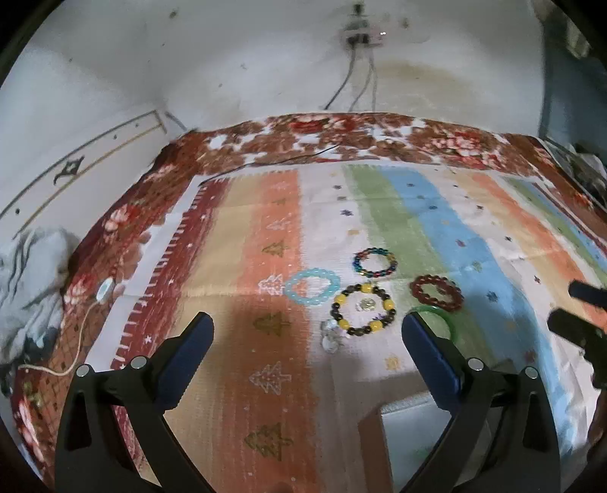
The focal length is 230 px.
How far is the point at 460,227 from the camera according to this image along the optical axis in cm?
39.0

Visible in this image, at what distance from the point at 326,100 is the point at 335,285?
0.90 metres

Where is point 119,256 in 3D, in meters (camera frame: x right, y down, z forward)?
(-0.387, 0.011, 0.365)

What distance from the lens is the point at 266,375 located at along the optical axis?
21.4 centimetres

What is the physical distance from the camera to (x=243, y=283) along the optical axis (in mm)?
319

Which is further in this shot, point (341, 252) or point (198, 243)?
point (198, 243)

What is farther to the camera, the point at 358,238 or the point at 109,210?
the point at 109,210

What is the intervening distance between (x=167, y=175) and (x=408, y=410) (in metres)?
0.84

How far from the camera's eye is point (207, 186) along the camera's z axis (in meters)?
0.57

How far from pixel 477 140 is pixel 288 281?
1.01m

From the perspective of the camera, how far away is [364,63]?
73.1 cm

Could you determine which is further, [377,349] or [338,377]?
[377,349]

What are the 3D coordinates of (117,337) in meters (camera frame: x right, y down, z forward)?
(-0.270, 0.123, 0.232)

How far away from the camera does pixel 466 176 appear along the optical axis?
1.917 feet

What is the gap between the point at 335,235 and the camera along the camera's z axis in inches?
15.41

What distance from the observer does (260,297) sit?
0.30 meters

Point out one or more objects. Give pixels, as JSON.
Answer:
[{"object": "white cable", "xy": [79, 344]}, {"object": "grey cloth", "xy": [26, 281]}]

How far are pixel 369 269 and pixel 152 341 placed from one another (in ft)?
1.05
